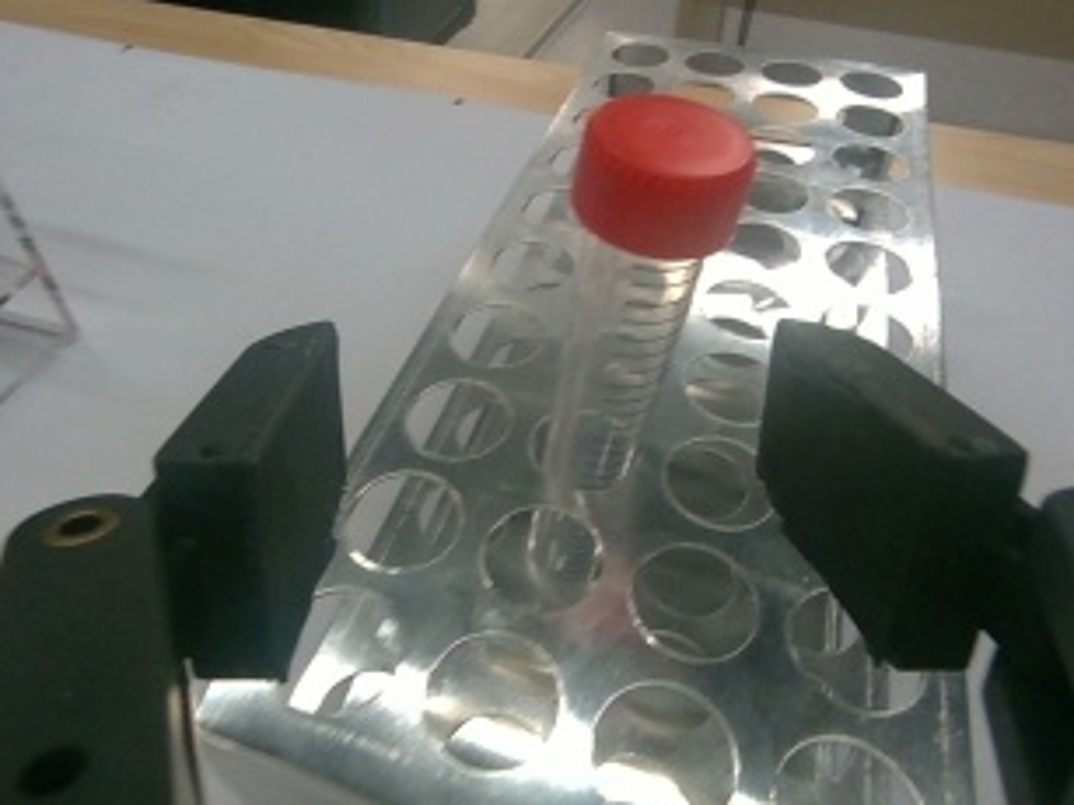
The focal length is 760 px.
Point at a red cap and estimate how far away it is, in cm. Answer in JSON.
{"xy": [666, 162], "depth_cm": 8.6}
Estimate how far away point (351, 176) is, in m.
0.331
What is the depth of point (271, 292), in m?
0.277
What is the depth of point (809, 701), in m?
0.104
